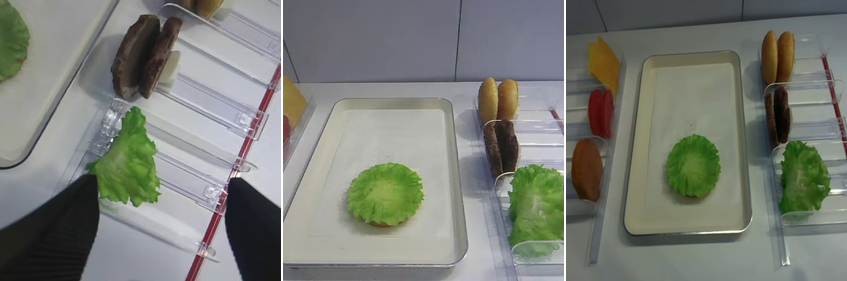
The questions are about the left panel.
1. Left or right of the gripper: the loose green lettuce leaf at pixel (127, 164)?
Left
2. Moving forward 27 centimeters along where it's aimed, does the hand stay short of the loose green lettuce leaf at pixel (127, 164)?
No
